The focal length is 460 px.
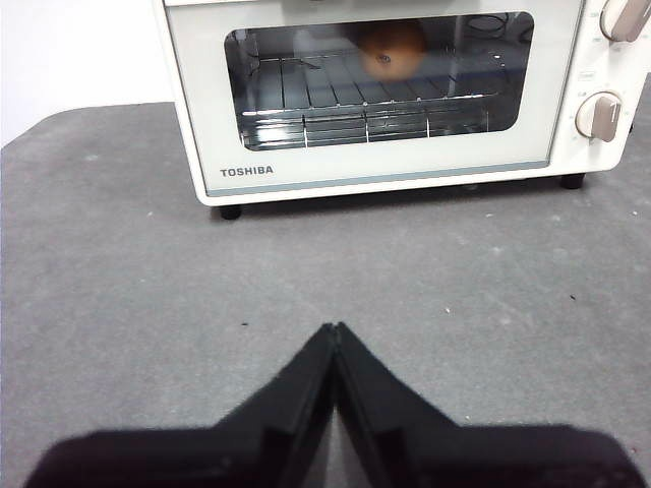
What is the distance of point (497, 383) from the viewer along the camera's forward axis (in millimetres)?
254

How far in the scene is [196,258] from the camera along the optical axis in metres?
0.370

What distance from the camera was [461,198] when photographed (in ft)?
1.392

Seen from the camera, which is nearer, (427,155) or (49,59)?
(427,155)

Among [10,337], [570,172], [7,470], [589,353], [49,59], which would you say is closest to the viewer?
[7,470]

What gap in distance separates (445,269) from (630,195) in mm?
207

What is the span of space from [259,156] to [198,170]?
50 millimetres

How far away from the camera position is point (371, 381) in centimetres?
9.4

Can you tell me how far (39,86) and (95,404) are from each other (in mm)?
641

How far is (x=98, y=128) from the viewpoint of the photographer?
643 mm

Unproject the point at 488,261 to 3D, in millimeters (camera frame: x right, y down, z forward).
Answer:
(116, 13, 344)

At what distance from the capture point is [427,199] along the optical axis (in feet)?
1.404

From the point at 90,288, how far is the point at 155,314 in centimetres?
6.8

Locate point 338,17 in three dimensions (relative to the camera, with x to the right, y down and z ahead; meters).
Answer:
(0.003, -0.156, 0.318)

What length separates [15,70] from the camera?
2.266 feet

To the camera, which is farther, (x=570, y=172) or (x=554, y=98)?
(x=570, y=172)

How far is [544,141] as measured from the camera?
38.7 cm
